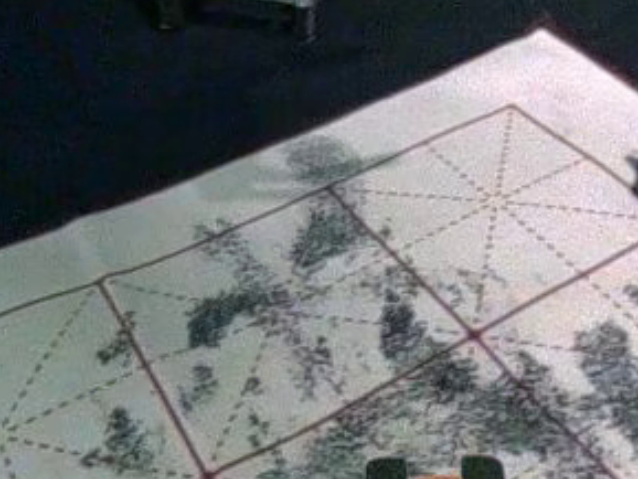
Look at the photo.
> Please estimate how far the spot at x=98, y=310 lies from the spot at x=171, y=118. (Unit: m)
approx. 0.119 m
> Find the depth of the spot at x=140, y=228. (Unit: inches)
approx. 13.8 in
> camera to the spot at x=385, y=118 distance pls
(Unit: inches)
approx. 15.4 in
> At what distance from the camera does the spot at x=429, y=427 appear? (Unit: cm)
approx. 26.8 cm
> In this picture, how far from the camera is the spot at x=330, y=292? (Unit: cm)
approx. 31.5 cm
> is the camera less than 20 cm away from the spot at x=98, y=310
no
